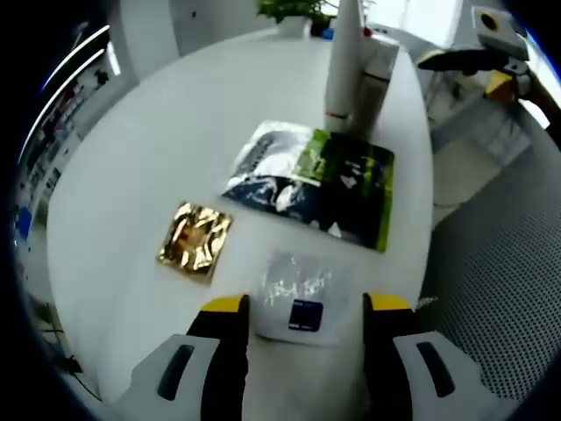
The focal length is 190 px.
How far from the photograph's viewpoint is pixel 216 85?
28.2 cm

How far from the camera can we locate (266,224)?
0.15m

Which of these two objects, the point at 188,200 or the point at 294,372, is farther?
the point at 188,200

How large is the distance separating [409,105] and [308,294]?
0.35 meters

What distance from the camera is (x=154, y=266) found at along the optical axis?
0.13 m

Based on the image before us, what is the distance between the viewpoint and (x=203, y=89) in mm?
278

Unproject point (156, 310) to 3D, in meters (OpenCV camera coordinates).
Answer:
(-0.124, 0.082, 0.111)

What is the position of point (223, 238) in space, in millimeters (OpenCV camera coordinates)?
(-61, 18, 143)

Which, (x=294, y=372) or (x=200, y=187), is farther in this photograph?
(x=200, y=187)

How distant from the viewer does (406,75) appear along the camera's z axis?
0.36 meters

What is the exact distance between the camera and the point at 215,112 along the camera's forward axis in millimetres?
229

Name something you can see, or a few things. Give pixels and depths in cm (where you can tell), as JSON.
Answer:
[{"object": "round white table", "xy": [131, 175]}, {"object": "blue square", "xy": [306, 317], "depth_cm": 11.8}]

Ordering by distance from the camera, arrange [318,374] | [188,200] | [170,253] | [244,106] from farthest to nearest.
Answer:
[244,106] > [188,200] > [170,253] > [318,374]

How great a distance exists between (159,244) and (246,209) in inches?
3.75

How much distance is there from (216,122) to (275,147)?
11.0cm

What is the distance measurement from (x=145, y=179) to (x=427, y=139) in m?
0.39

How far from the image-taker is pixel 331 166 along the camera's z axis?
17.3 centimetres

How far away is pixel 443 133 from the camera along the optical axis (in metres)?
0.21
